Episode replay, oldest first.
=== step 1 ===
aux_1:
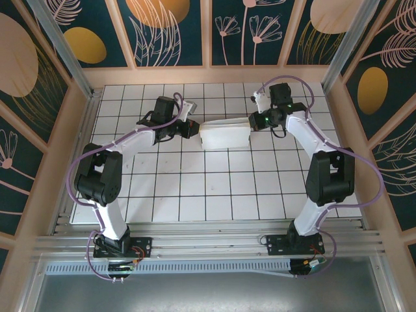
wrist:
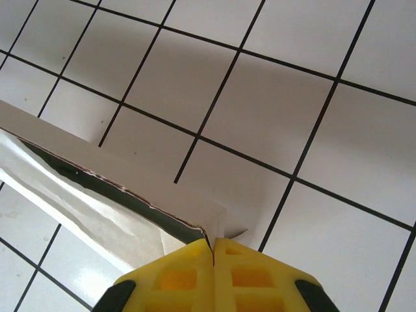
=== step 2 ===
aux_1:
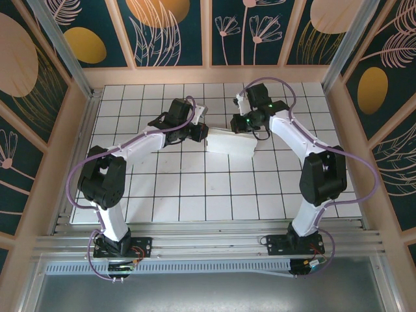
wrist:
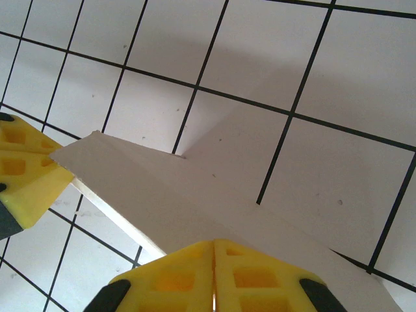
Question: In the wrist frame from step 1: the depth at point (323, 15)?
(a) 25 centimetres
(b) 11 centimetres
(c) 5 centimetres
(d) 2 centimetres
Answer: a

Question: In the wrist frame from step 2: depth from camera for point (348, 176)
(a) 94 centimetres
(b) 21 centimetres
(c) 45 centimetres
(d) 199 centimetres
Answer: b

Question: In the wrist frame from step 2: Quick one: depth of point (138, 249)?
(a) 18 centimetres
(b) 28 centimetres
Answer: b

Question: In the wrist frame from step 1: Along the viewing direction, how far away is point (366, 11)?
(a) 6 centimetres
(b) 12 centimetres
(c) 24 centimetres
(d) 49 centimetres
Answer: c

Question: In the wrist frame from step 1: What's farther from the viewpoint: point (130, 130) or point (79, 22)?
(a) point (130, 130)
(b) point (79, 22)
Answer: b

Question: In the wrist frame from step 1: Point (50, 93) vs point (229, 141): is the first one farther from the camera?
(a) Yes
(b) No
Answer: a

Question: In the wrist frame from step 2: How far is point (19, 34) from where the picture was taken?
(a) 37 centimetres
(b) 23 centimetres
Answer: a

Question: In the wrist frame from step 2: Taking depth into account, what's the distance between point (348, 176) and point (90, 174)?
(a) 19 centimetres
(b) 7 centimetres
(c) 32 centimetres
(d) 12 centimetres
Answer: a

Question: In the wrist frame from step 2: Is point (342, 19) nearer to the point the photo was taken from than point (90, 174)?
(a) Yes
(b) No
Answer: b

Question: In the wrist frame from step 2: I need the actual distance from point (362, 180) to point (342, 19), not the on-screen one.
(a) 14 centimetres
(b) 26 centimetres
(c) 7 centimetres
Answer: a

